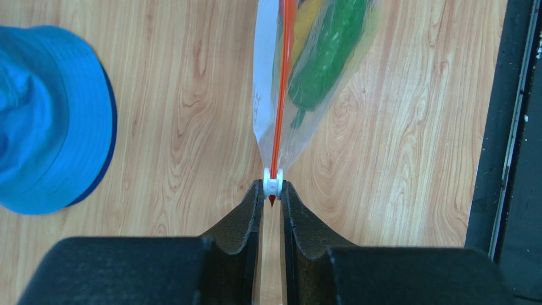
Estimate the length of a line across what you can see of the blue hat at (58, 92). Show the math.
Actual span ≈ 25.1 cm
Opposite edges: (58, 27), (58, 209)
Span in the image = 209 − 27 = 182 px
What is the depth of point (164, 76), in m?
0.37
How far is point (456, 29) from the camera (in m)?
0.32
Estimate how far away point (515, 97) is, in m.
0.32
